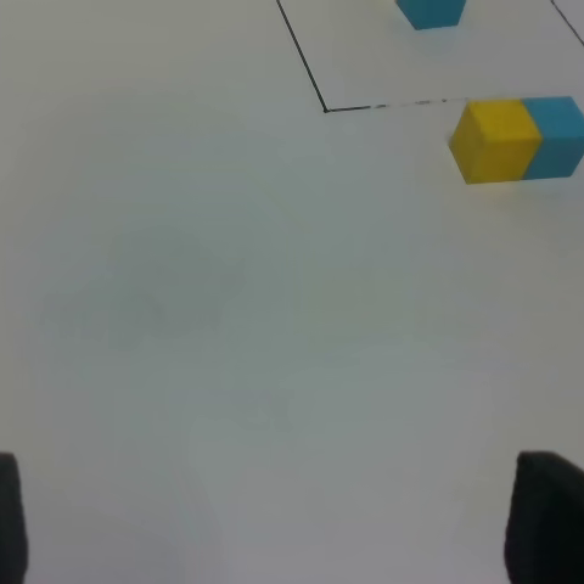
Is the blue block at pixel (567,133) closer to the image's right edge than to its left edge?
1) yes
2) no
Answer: 1
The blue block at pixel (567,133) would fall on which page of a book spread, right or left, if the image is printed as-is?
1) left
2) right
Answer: 2
